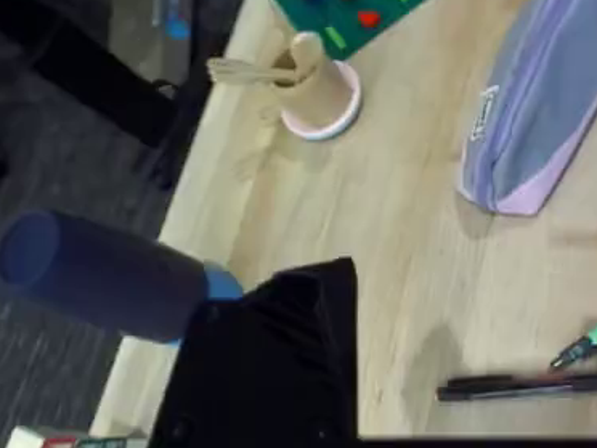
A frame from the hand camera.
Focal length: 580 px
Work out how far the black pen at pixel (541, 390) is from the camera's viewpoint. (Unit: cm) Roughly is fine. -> 39 cm
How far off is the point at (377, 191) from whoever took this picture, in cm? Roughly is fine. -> 50 cm
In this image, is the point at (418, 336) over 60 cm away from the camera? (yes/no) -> no
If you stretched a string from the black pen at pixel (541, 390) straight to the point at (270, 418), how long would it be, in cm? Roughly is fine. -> 35 cm
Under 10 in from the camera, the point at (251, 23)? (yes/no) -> no
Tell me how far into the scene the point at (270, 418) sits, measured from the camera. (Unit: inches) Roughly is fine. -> 4 in
